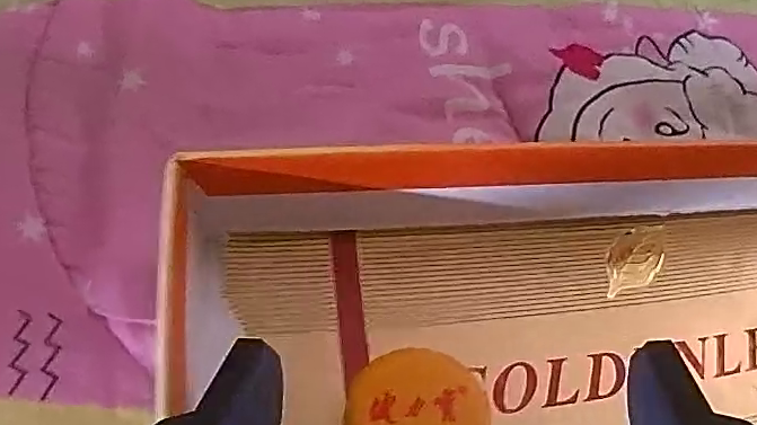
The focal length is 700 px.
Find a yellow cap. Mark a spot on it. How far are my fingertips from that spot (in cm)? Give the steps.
Where the fingertips would meet: at (459, 353), depth ≈ 13.1 cm
Yellow cap: at (417, 421), depth ≈ 13.1 cm
Forward = object depth − fingertip depth = 13.1 − 13.1 = 0.0 cm
Right of the fingertips ≈ -0.8 cm
Down from the fingertips ≈ 1.4 cm
Distance = √(forward² + right² + down²) = √(0.0² + (-0.8)² + 1.4²) = 1.6 cm
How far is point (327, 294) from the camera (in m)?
0.155
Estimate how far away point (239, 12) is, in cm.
20.3
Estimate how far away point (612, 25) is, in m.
0.232
